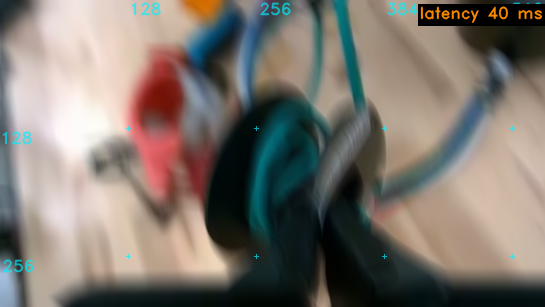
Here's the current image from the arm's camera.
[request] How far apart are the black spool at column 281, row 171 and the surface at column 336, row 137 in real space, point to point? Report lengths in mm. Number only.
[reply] 27
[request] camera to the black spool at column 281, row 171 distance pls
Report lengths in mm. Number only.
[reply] 121
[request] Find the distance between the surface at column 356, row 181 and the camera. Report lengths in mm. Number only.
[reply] 128
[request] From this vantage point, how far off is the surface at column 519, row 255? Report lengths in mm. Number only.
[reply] 223
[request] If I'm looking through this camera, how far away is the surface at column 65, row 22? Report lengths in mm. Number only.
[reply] 557
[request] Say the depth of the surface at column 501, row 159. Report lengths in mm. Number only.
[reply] 243
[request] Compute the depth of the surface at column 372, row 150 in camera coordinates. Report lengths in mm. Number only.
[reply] 134
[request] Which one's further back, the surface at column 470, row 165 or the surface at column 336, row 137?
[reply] surface at column 470, row 165
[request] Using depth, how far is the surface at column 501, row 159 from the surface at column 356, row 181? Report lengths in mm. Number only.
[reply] 183
